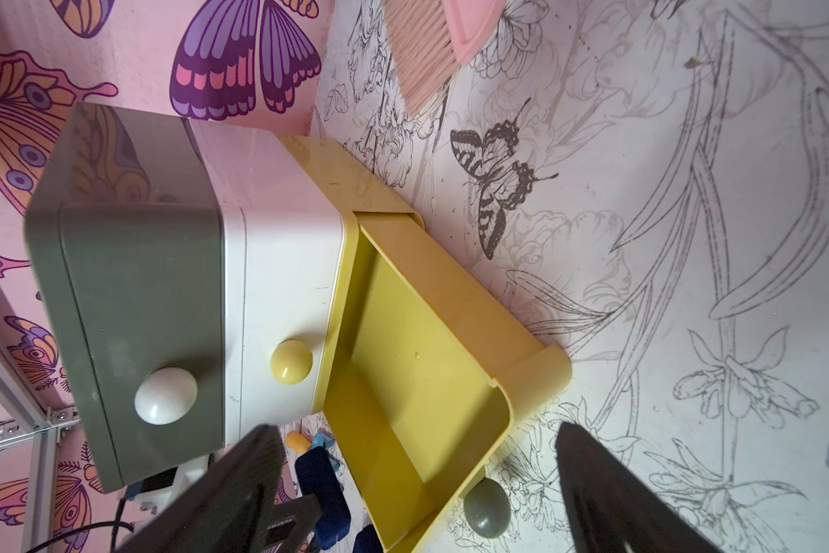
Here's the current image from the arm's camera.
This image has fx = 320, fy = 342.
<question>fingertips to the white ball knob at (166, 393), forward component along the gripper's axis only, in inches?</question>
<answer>Around 2.4 inches to go.</answer>
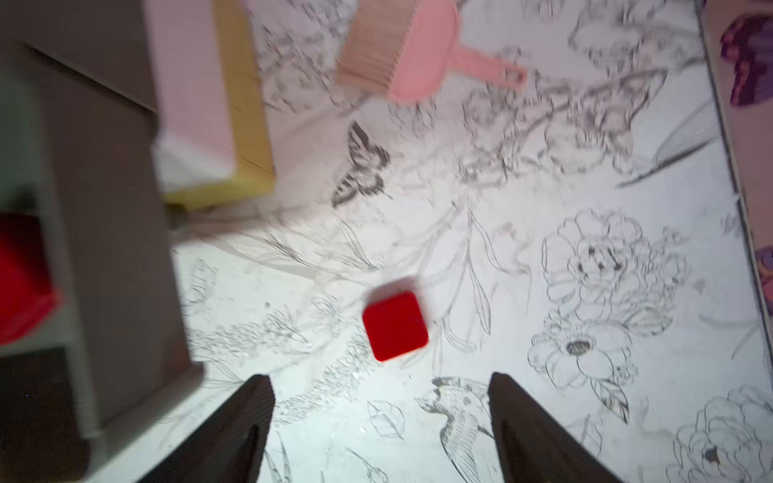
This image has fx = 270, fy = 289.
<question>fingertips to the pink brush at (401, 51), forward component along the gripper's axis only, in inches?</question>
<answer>Around 11.0 inches to go.</answer>
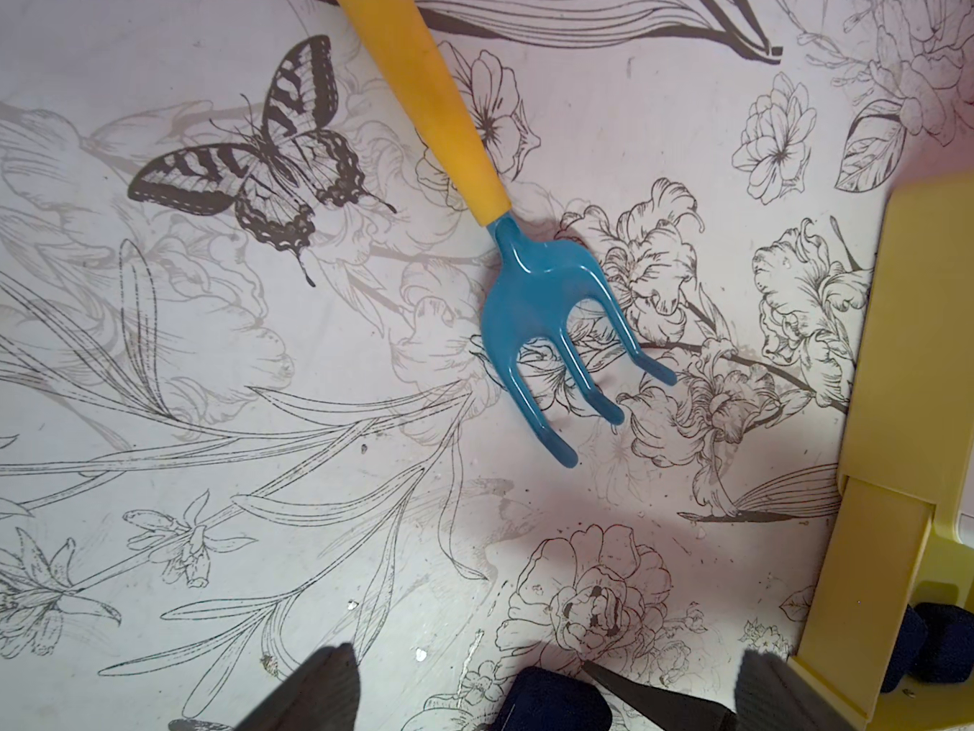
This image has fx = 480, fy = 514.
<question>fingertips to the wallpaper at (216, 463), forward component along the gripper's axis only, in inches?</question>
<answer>Around 4.3 inches to go.</answer>
